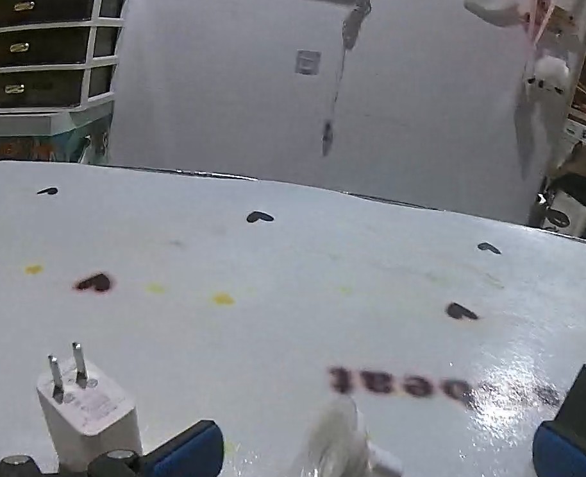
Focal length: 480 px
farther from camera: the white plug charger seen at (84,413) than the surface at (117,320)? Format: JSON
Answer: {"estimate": false}
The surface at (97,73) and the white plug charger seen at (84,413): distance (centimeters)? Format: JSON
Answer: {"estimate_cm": 99.5}
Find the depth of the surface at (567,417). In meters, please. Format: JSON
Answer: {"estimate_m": 0.195}
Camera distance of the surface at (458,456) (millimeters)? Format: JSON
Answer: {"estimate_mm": 222}
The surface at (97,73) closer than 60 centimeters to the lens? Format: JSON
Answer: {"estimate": false}
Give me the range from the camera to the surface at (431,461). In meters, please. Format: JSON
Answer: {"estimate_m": 0.218}
